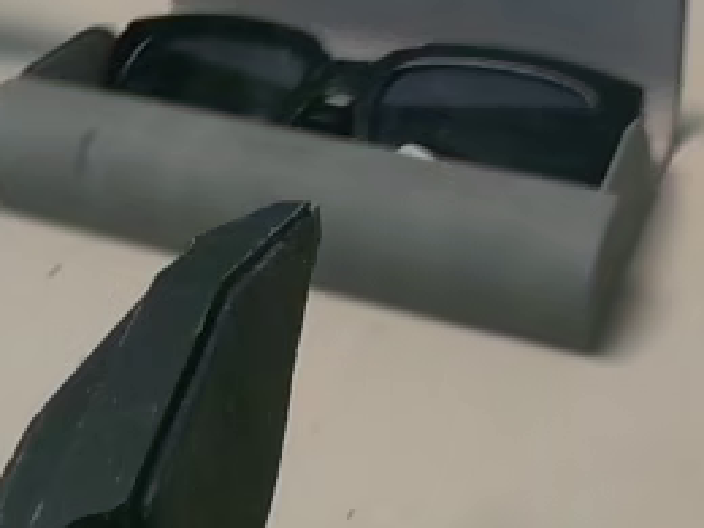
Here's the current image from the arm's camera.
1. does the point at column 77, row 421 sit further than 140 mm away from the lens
No
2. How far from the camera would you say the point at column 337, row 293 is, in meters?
It's roughly 0.231 m from the lens.
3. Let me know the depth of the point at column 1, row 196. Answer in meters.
Roughly 0.262 m.
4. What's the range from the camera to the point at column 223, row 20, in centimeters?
It's 27.6 cm away.
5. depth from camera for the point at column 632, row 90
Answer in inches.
I'd estimate 9.4 in.
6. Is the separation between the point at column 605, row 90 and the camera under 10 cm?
No
